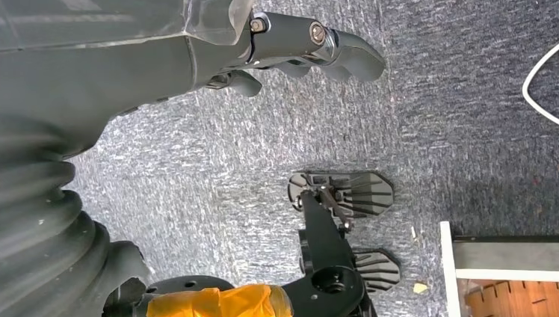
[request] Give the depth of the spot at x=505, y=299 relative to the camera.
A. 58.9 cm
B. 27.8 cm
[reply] A
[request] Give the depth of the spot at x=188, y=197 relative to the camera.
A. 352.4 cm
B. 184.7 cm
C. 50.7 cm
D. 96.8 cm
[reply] D
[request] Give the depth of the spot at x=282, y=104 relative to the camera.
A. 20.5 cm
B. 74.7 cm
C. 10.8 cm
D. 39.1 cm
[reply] B
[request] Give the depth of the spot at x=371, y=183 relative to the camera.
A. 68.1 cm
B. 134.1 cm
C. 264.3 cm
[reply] A
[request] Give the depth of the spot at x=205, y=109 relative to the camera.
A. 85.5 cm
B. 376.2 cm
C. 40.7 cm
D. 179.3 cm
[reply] A
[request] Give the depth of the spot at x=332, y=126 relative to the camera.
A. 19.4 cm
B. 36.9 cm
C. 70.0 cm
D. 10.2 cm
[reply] C
